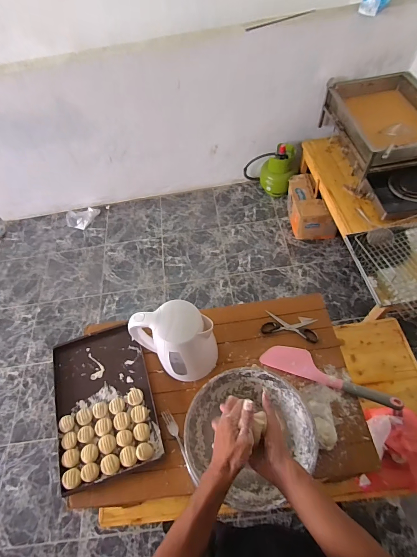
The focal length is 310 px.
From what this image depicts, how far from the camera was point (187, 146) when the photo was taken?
2005mm

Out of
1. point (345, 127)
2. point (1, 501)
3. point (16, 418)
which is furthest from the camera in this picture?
point (345, 127)

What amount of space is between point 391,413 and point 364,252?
67.0 cm

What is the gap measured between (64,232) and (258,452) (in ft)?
6.793

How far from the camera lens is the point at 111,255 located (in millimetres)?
2037

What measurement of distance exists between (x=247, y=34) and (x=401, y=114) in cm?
88.6

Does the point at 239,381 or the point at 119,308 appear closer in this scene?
the point at 239,381

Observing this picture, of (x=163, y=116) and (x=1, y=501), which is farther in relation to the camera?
(x=163, y=116)

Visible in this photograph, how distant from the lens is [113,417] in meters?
0.744

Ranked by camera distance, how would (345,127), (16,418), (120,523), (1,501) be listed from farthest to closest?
(345,127), (16,418), (1,501), (120,523)

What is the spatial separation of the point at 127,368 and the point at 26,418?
1.077 m

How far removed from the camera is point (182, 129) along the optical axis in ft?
6.330

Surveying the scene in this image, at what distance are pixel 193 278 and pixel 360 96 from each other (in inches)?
55.83

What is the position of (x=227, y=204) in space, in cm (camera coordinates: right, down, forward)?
(13.0, -52.6, 221.0)

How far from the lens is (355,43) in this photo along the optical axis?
161.1cm

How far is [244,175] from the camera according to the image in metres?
2.187

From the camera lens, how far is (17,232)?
2.203 meters

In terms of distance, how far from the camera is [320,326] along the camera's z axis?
2.718 ft

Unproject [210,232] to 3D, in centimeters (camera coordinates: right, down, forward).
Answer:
(1.3, -30.3, 206.4)

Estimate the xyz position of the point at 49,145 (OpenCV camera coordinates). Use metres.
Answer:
(-0.966, -0.807, 1.884)

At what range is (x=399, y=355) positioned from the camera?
1.186 m

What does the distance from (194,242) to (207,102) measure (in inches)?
32.12

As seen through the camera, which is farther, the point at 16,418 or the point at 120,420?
the point at 16,418
